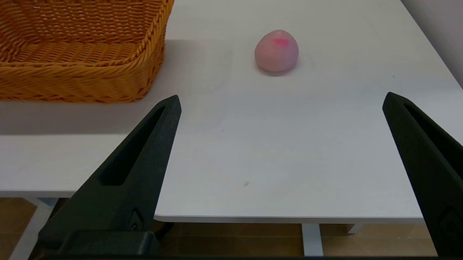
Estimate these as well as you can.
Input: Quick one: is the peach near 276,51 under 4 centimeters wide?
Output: no
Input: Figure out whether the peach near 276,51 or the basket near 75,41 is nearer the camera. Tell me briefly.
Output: The peach sits closer.
